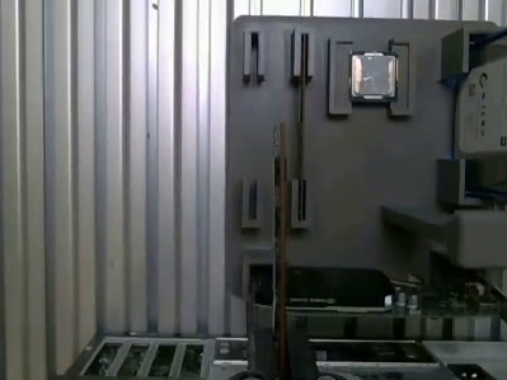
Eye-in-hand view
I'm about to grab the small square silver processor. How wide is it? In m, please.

0.033 metres.

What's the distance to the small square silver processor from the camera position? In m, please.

0.368 metres.

